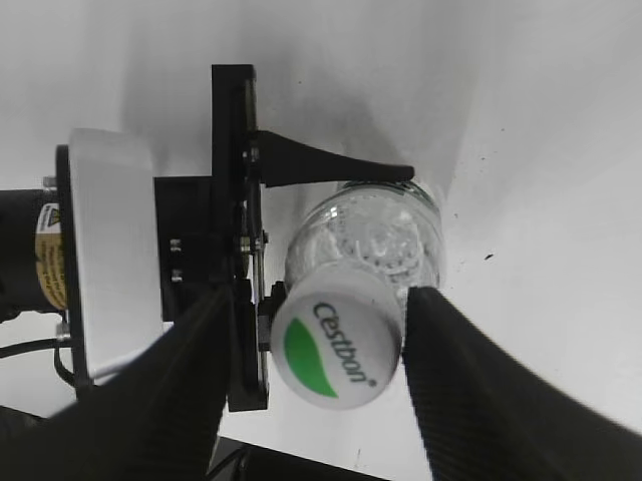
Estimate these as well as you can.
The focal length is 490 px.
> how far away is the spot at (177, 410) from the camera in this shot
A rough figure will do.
Approximately 8 cm
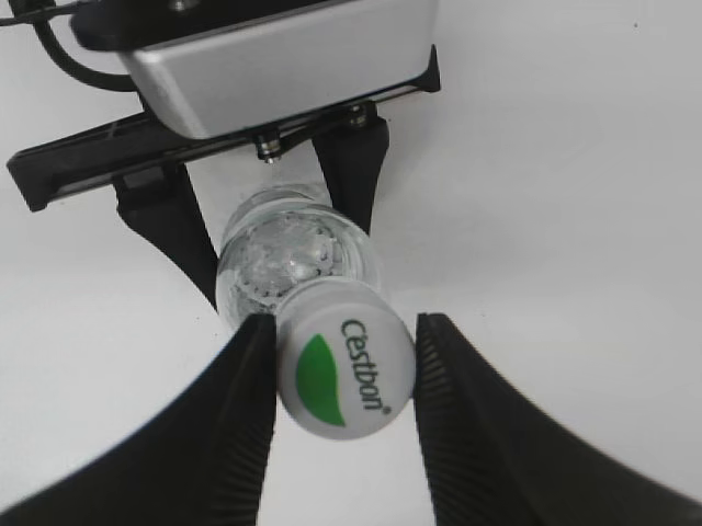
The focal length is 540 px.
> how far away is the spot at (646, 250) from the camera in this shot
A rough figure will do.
Approximately 33 cm
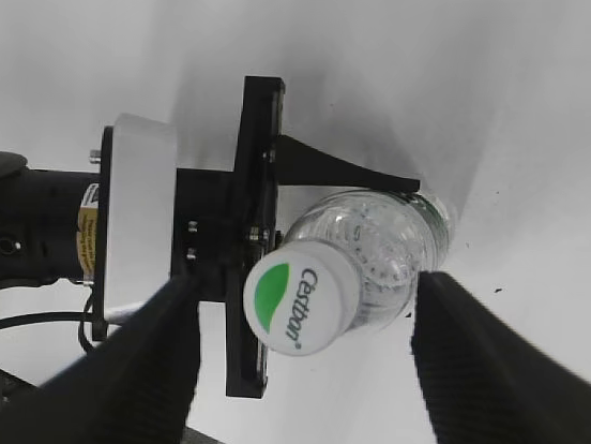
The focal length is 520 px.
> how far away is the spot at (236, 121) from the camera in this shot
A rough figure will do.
Approximately 34 cm
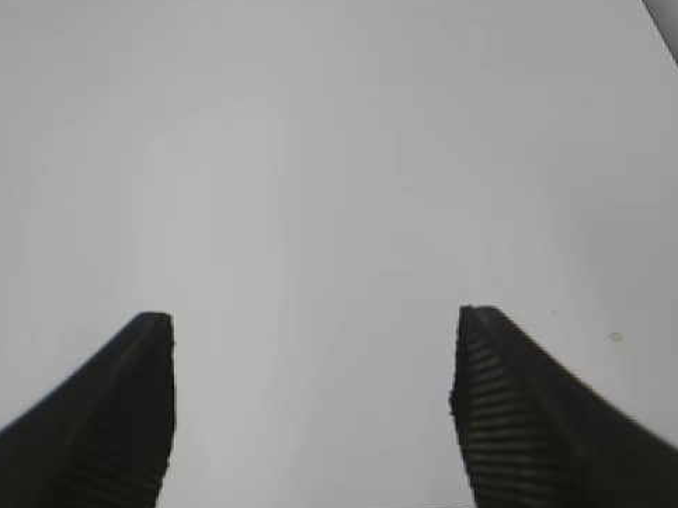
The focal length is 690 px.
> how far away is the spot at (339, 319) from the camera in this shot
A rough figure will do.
Approximately 40 cm
